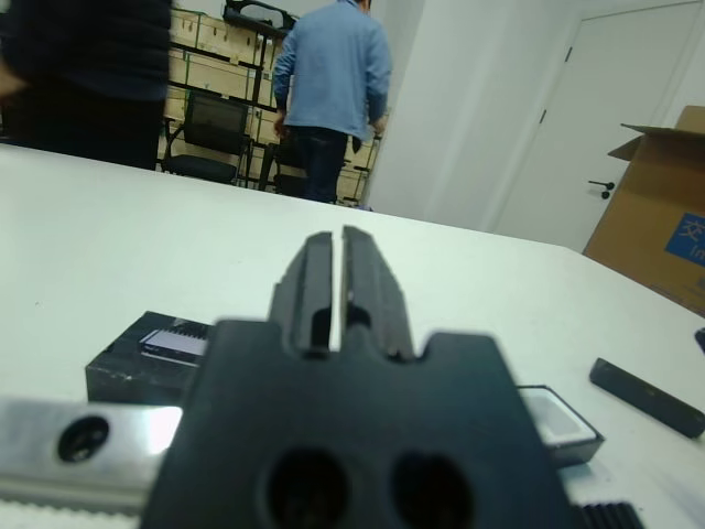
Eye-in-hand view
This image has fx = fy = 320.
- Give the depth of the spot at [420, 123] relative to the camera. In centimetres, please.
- About 266.6 centimetres
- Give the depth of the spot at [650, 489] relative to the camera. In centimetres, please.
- About 20.5 centimetres
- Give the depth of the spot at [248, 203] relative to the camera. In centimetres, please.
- About 56.2 centimetres
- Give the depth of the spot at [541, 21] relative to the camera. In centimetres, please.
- About 235.8 centimetres
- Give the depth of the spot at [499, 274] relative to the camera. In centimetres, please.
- About 54.0 centimetres
